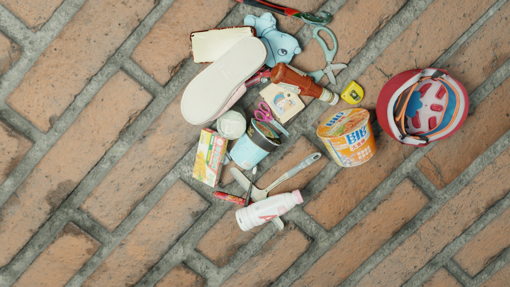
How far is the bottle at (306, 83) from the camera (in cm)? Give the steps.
Opposite edges: (271, 69), (338, 101)
Real span parallel to the image plane ~ 20.0 cm
Span in the image = sqrt((338 - 271)**2 + (101 - 69)**2) = 74 px
Focal length ~ 370 px
Depth = focal length * real span / span in the image = 370 * 20.0 / 74 = 100.0 cm
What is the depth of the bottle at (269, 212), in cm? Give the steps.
Opposite edges: (237, 222), (301, 195)
Real span parallel to the image plane ~ 20.0 cm
Span in the image = sqrt((301 - 237)**2 + (222 - 195)**2) = 69 px
Depth = focal length * real span / span in the image = 370 * 20.0 / 69 = 107.2 cm
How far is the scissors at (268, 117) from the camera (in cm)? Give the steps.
Opposite edges: (261, 101), (287, 137)
Real span parallel to the image plane ~ 12.7 cm
Span in the image = sqrt((287 - 261)**2 + (137 - 101)**2) = 44 px
Depth = focal length * real span / span in the image = 370 * 12.7 / 44 = 106.8 cm
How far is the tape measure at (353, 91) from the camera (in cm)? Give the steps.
Opposite edges: (360, 85), (346, 102)
Real span parallel to the image plane ~ 6.0 cm
Span in the image = sqrt((360 - 346)**2 + (102 - 85)**2) = 22 px
Depth = focal length * real span / span in the image = 370 * 6.0 / 22 = 100.9 cm
